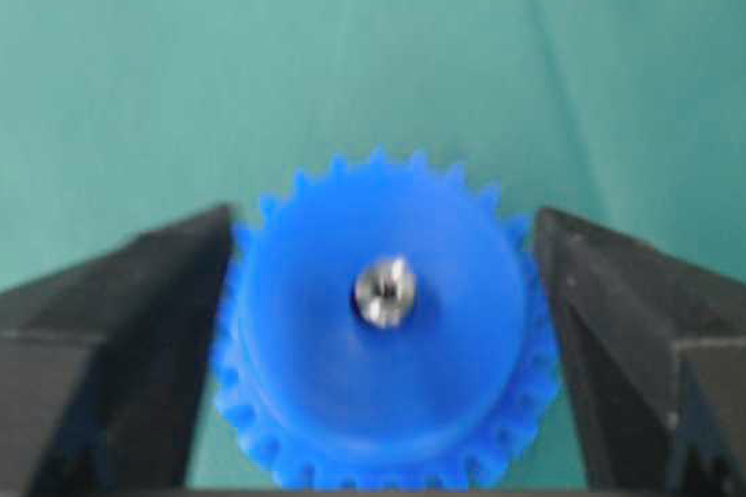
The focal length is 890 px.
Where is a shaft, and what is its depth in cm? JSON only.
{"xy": [385, 293], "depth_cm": 17.7}
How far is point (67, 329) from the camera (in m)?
0.096
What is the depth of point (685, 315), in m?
0.103
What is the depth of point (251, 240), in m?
0.192
